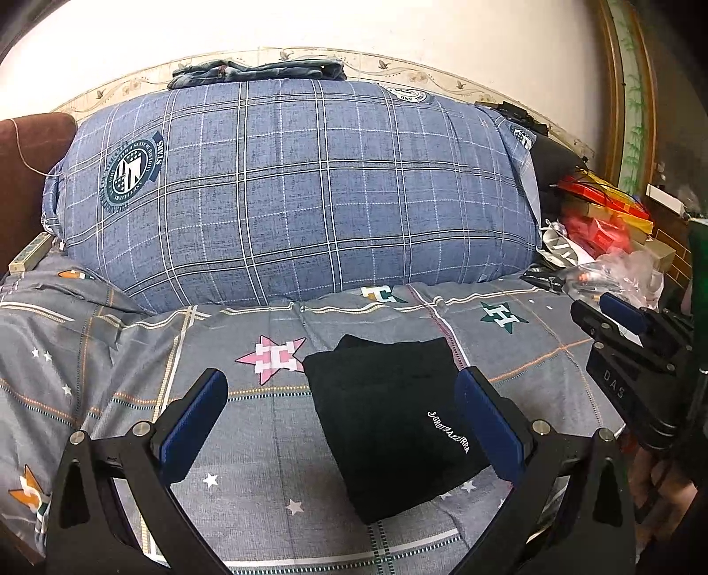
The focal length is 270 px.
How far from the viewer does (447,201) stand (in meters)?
0.54

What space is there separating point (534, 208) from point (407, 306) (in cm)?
51.7

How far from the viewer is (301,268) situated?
0.49 m

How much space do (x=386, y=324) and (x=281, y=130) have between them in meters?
0.39

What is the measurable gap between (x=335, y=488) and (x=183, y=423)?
0.20 meters

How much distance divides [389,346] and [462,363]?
123mm

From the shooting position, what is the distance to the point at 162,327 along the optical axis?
38.1 centimetres

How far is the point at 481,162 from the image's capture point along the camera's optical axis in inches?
21.63

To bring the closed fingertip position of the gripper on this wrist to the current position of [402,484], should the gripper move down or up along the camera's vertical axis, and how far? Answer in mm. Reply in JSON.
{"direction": "down", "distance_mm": 139}

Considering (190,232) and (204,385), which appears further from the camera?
(190,232)

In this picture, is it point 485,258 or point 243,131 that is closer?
point 243,131

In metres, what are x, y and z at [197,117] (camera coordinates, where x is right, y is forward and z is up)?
(-0.268, 0.383, 0.322)

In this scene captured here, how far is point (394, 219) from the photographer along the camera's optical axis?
51.8cm

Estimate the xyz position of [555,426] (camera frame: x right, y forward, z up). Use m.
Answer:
(0.286, 0.245, -0.182)

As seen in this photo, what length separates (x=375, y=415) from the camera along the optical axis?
0.780 feet

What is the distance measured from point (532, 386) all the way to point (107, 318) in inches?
26.83

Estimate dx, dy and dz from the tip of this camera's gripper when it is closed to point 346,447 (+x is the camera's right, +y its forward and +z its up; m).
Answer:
(0.006, 0.085, -0.106)

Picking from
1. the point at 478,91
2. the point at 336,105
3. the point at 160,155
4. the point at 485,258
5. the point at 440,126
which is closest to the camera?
the point at 160,155

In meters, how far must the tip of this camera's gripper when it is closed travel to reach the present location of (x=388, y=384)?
0.16

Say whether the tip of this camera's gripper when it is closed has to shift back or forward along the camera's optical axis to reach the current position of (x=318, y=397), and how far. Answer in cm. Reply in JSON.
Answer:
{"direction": "forward", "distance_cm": 13.6}

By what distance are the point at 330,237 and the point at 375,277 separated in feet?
0.41

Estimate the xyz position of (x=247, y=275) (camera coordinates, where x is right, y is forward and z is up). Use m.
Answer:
(-0.168, 0.472, 0.026)

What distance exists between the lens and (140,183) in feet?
1.23

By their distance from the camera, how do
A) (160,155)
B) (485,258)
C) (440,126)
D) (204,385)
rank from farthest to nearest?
(485,258) > (440,126) > (160,155) > (204,385)

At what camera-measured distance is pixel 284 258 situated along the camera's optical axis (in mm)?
480

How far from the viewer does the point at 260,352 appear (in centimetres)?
36.3

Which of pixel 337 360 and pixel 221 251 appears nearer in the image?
pixel 337 360
